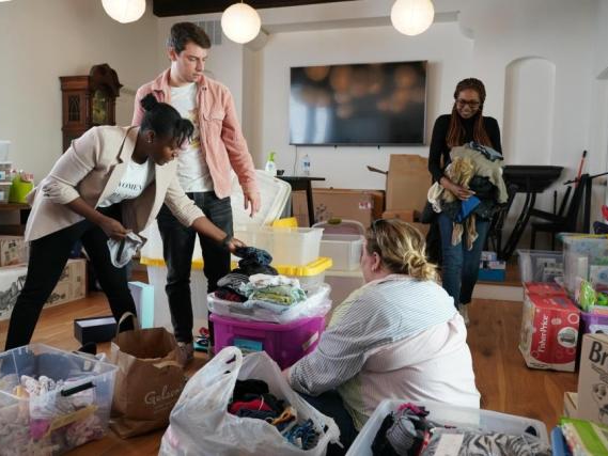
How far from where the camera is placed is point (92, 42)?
448 centimetres

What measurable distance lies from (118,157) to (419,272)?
41.8 inches

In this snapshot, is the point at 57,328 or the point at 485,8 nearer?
the point at 57,328

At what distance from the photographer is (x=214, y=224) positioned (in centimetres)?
208

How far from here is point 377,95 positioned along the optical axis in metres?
5.13

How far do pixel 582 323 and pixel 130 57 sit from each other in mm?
4554

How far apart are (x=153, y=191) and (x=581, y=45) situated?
13.8ft

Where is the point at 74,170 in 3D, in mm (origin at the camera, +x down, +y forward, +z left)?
(-188, 1695, 747)

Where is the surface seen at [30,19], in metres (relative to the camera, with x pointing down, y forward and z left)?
(-1.53, 3.82, 2.01)

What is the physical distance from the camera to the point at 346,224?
3240 millimetres

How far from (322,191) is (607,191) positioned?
7.80 feet

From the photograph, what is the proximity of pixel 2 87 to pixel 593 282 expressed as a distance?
3.88 m

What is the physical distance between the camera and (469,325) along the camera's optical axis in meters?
2.97

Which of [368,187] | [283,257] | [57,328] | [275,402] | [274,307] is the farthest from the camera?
[368,187]

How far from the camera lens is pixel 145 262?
7.97 feet

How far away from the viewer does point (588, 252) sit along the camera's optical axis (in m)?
2.42

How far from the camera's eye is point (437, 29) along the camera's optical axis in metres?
5.01

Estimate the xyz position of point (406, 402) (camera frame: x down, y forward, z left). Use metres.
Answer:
(0.38, 1.13, -0.22)

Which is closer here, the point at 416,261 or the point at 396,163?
the point at 416,261

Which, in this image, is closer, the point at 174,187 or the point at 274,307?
the point at 274,307

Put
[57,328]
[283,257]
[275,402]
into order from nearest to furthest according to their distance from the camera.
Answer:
[275,402] → [283,257] → [57,328]

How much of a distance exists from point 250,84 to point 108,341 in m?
3.77

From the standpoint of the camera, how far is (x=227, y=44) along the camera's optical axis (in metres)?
5.43
